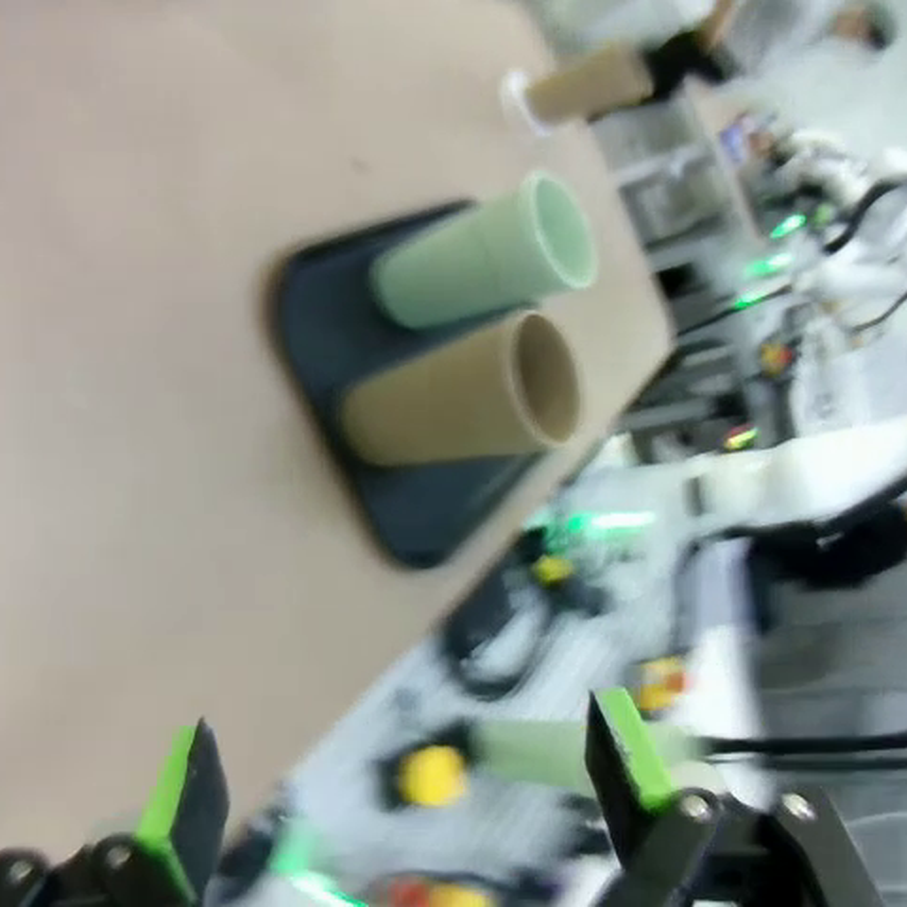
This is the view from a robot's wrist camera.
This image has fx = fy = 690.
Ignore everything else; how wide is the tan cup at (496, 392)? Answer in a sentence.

That'd be about 0.073 m.

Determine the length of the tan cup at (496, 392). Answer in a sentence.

It's about 0.160 m long.

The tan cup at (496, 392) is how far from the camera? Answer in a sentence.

The tan cup at (496, 392) sits about 0.386 m away.

